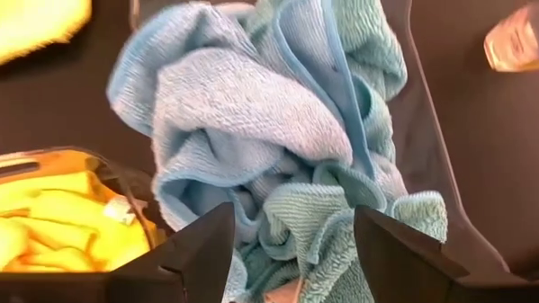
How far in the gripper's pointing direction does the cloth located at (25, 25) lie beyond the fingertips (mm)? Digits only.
153
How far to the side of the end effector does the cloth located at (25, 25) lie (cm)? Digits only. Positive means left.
20.2
